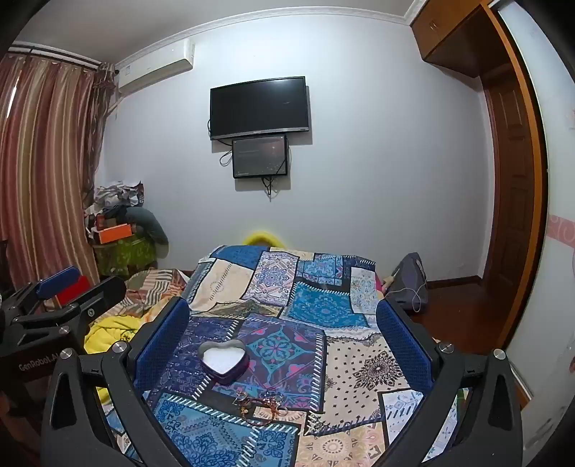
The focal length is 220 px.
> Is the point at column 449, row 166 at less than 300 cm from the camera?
Yes.
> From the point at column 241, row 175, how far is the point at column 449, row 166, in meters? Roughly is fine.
1.67 m.
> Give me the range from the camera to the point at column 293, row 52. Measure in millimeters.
1298 mm.
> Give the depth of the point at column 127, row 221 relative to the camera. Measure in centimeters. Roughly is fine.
146 cm.
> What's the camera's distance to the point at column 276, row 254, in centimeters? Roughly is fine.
100 cm.
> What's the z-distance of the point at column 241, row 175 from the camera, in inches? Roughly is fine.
60 in.
